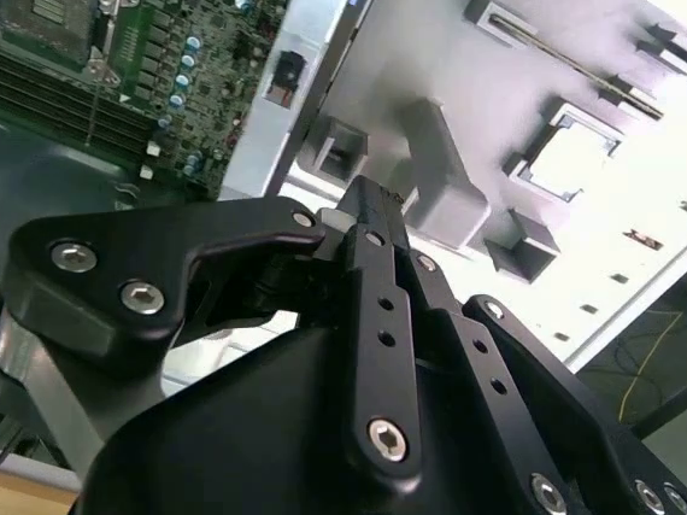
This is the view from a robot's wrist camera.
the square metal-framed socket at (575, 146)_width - 64 millimeters.
